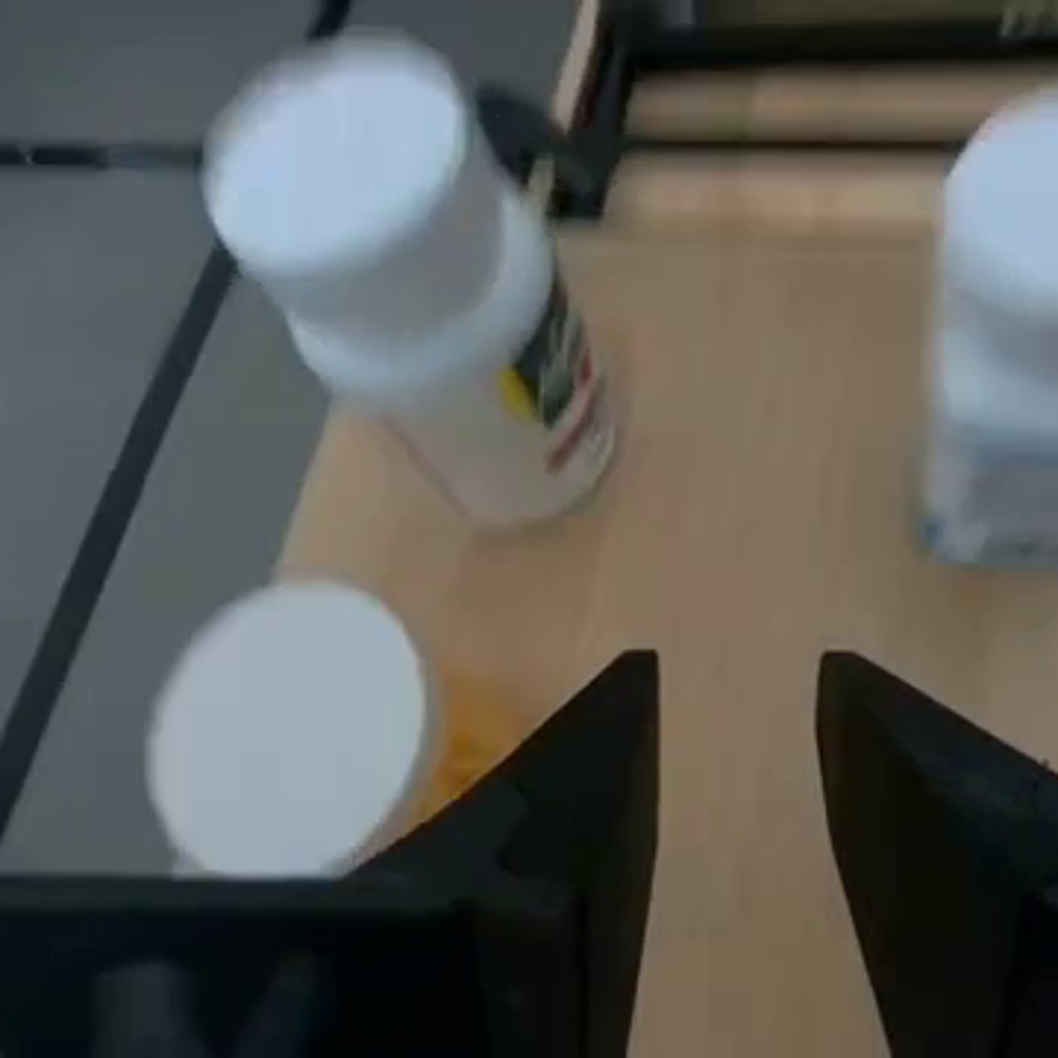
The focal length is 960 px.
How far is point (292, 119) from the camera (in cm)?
14.8
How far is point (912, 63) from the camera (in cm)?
44.7
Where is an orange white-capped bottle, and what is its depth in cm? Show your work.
Location: (295, 739)
Opposite edges: (162, 821), (419, 650)
Apparent size = sqrt((419 - 162)^2 + (821 - 650)^2) = 309 px
True size ≈ 4.3 cm
Distance from the camera = focal length * true size / apparent size = 960 * 4.3 / 309 = 13.4 cm
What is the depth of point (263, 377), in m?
1.50
